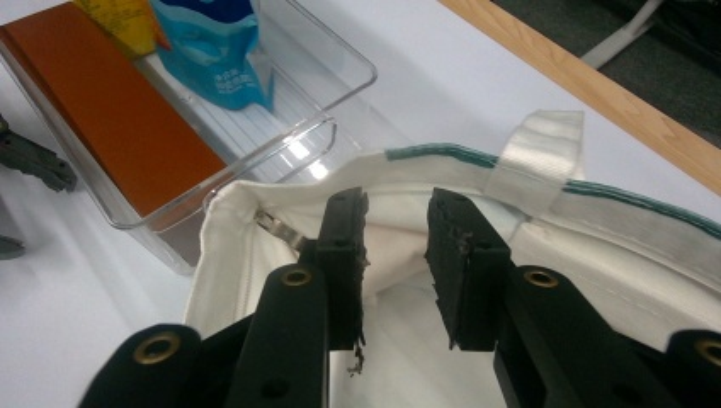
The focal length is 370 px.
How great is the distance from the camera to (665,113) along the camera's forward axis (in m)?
1.213

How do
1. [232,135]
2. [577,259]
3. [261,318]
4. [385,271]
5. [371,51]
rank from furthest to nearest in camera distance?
[371,51]
[232,135]
[385,271]
[577,259]
[261,318]

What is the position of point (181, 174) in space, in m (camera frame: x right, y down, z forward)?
(-0.091, -0.015, 0.187)

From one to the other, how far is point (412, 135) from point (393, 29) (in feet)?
0.413

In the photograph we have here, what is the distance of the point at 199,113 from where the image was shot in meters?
0.284

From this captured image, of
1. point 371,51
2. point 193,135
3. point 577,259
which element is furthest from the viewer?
point 371,51

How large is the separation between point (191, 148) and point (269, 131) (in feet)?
0.302

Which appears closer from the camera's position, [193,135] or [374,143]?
[193,135]

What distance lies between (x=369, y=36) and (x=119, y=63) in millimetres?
209

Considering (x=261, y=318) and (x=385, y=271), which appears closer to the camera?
(x=261, y=318)

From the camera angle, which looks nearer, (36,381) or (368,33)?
(36,381)

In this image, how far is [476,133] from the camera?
11.76 inches

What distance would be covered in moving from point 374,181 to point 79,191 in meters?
0.214

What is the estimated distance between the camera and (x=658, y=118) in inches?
13.82

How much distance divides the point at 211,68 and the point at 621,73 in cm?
150.2

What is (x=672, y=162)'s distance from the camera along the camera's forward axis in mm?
325

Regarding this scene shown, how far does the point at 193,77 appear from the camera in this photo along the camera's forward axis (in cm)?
26.7

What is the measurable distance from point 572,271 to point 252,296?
0.462ft

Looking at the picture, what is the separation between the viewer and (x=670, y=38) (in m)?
1.404

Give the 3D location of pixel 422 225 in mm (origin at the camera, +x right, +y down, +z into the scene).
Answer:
(29, 10, 169)

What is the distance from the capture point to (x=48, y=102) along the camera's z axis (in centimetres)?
20.7

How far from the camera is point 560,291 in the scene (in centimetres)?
6.7

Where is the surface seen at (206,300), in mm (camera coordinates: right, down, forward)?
(-61, 39, 147)
